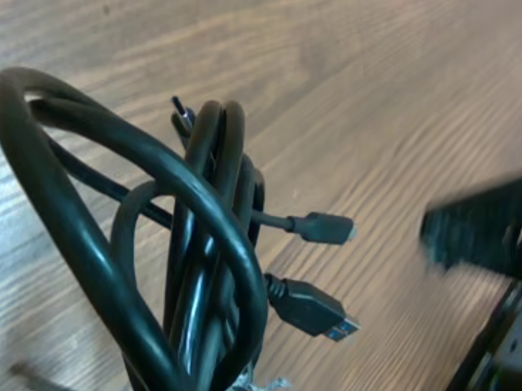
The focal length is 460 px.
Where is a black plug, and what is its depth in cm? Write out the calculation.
Position in the image: (309, 309)
Opposite edges: (297, 328), (318, 289)
Span in the image = √((318 − 297)² + (328 − 289)²) = 44 px
Real span ≈ 1.7 cm
Depth = focal length × real span ÷ span in the image = 460 × 1.7 ÷ 44 = 17.8 cm
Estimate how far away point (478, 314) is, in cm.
45.6
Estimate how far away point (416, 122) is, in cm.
45.1
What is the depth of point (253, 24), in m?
0.357
